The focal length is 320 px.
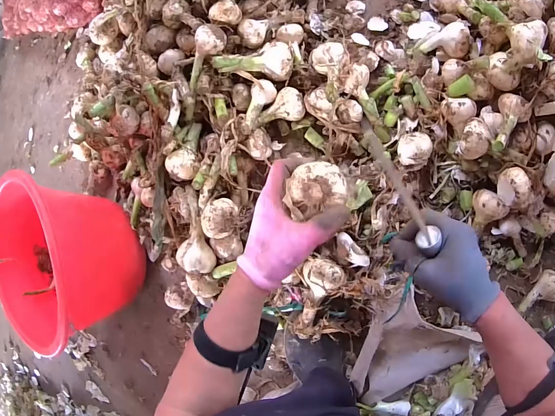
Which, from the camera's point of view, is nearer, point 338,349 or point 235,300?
point 235,300

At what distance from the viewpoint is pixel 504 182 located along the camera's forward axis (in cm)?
34.7

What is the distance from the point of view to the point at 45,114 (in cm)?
73.7

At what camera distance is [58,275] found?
341 mm

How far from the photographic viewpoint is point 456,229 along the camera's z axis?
0.886 ft

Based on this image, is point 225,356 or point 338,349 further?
point 338,349

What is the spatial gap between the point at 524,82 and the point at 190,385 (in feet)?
1.904

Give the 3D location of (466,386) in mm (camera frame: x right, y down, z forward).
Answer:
(286, 305, 385)

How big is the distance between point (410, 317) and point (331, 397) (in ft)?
0.504

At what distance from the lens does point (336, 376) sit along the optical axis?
1.311ft

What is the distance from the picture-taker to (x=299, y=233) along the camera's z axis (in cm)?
27.8

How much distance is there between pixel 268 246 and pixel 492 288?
224 millimetres

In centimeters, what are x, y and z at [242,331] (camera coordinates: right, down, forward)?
(-3.7, 12.3, 29.6)

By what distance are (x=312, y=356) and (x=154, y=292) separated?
13.81 inches

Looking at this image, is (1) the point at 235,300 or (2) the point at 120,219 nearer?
(1) the point at 235,300

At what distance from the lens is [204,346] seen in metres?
0.292

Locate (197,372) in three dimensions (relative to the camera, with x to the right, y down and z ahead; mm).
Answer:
(-88, 173, 290)

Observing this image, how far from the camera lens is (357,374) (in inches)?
17.02

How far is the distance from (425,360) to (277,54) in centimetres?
54.8

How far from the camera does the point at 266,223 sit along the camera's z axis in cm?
29.6

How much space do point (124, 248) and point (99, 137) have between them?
0.224 meters

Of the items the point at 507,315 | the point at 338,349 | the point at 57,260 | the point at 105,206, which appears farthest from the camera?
the point at 105,206

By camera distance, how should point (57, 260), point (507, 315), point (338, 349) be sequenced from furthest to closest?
point (338, 349) > point (57, 260) > point (507, 315)
